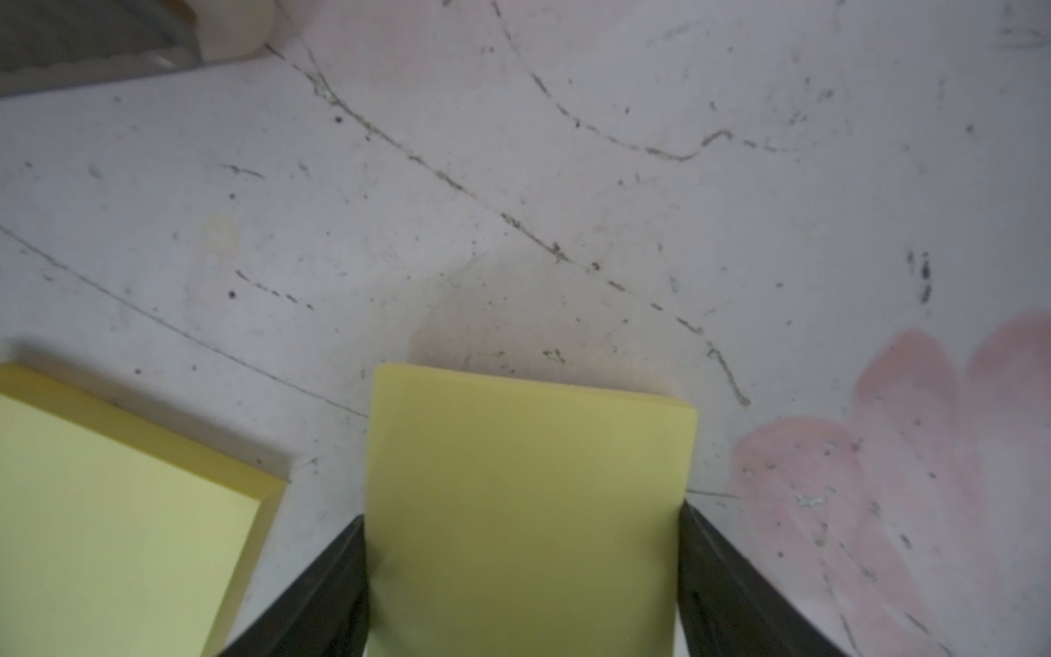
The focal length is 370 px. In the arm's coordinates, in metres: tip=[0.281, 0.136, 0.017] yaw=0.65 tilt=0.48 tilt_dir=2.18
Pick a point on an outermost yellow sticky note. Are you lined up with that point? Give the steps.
Outermost yellow sticky note: pixel (527, 480)
Where the gripper would land: (522, 532)
Gap right in the image ≈ 0.001 m
Gap up in the image ≈ 0.018 m
Image right, in the arm's axes = (cos(yaw), sin(yaw)) = (cos(0.65), sin(0.65)) = (0.796, 0.605)
Image up, in the arm's axes = (-sin(yaw), cos(yaw)) = (-0.605, 0.796)
Move = gap right · image right + gap up · image up = 0.001 · (0.796, 0.605) + 0.018 · (-0.605, 0.796) = (-0.010, 0.015) m
New position = tip + move = (0.281, 0.136) + (-0.010, 0.015) = (0.271, 0.151) m
Distance to move = √((-0.010)² + 0.015²) = 0.018 m
Lined up (within 0.02 m)? 0.018 < 0.02, so yes
